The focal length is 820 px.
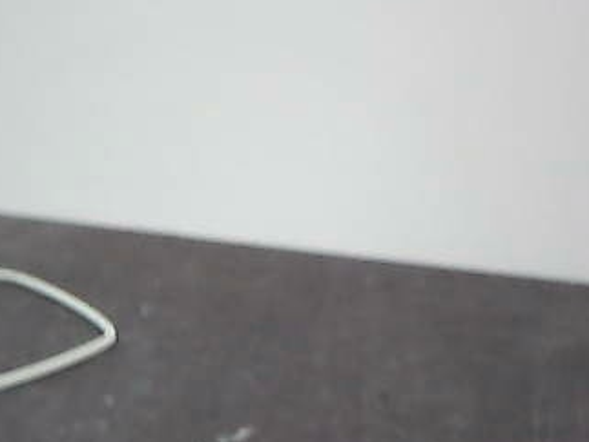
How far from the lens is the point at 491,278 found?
0.771 m

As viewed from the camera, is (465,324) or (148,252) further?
(148,252)

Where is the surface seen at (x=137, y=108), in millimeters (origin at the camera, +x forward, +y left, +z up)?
(751, 142, 102)

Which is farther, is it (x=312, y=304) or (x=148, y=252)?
(x=148, y=252)

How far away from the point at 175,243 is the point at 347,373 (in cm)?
27.1

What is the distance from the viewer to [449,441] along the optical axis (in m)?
0.472

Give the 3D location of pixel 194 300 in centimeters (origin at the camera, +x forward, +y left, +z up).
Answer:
(62.7, 7.7, -6.1)

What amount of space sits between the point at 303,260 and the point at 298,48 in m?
0.185

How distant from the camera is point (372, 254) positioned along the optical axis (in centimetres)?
78.4

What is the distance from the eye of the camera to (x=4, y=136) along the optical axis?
764mm

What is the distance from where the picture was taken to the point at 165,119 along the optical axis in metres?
0.754

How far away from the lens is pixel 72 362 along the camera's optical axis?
50.3 cm

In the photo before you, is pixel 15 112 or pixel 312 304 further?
pixel 15 112

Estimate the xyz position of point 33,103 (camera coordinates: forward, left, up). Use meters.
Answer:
(0.754, 0.239, 0.108)

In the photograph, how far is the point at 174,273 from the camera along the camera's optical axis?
0.680m

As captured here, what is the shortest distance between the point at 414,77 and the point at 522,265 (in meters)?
0.203

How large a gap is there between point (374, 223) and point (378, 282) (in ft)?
0.243

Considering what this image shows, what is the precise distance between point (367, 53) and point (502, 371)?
0.304 m

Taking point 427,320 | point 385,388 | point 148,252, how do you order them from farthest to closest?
point 148,252
point 427,320
point 385,388

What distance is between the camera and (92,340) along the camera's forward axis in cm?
53.6

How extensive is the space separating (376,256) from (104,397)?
0.374 m

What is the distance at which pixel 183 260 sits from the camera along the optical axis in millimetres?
713

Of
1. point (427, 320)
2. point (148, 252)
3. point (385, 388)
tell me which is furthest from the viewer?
point (148, 252)
